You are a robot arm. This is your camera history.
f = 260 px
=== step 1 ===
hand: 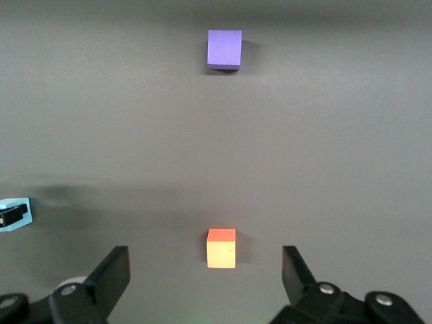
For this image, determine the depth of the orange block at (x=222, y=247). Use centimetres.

55.9

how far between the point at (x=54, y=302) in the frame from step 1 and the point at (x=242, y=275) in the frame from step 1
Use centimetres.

58.5

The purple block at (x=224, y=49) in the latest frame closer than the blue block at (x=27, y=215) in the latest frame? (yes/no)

yes

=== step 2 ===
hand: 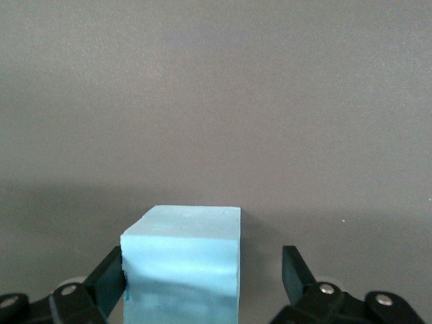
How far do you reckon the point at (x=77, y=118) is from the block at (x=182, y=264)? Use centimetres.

12.7

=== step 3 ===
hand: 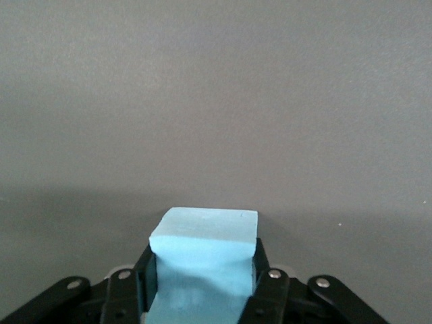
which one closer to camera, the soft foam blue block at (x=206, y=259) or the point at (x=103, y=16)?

soft foam blue block at (x=206, y=259)

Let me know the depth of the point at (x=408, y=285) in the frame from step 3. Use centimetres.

18.7

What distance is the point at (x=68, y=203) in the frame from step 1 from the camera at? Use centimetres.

61.6

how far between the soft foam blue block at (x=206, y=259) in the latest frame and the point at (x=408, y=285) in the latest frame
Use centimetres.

15.7

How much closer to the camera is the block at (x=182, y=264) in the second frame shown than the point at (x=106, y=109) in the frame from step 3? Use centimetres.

5.7

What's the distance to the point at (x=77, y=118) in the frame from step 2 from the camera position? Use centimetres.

18.3

